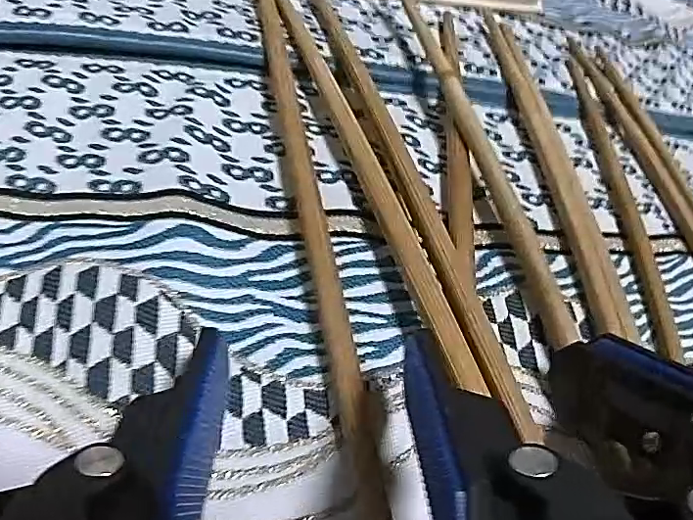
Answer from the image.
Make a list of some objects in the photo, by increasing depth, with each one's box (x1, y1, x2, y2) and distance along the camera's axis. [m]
1. wooden chopstick: [567, 38, 683, 362], 0.166 m
2. wooden chopstick: [485, 14, 638, 341], 0.169 m
3. wooden chopstick: [441, 14, 477, 285], 0.185 m

